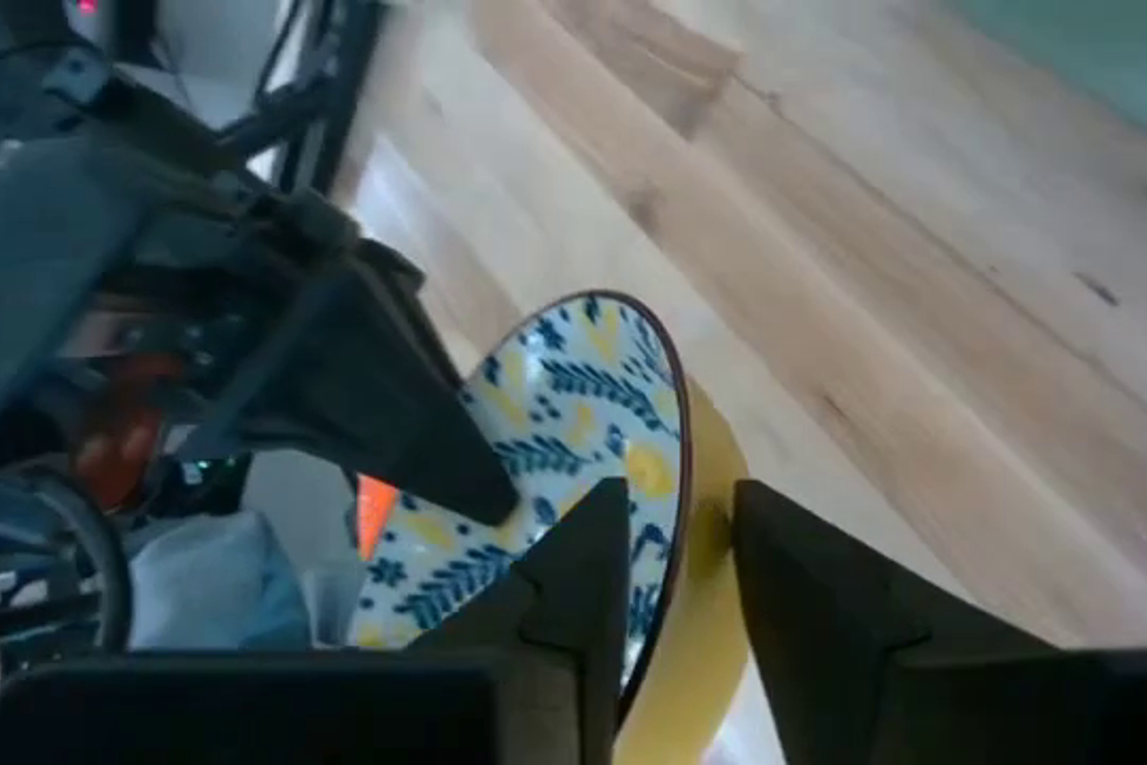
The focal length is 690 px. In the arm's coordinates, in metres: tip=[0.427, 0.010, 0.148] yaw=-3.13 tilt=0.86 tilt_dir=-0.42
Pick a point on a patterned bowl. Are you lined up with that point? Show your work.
Patterned bowl: pixel (591, 411)
Where the gripper would land if lowered vertically: (1000, 434)
Error right in the picture ≈ -0.049 m
Error up in the picture ≈ 0.011 m
Picture right, in the arm's axes = (cos(yaw), sin(yaw)) = (cos(-3.13), sin(-3.13)) = (-1.000, -0.012)
Picture up, in the arm's axes = (-sin(yaw), cos(yaw)) = (0.012, -1.000)
Move = error right · picture right + error up · picture up = -0.049 · (-1.000, -0.012) + 0.011 · (0.012, -1.000) = (0.049, -0.010) m
Target = tip + move = (0.427, 0.010) + (0.049, -0.010) = (0.476, 0.000) m
Length of the move = √(0.049² + (-0.010)²) = 0.050 m
Lined up (within 0.02 m)? 0.050 ≥ 0.02, so no
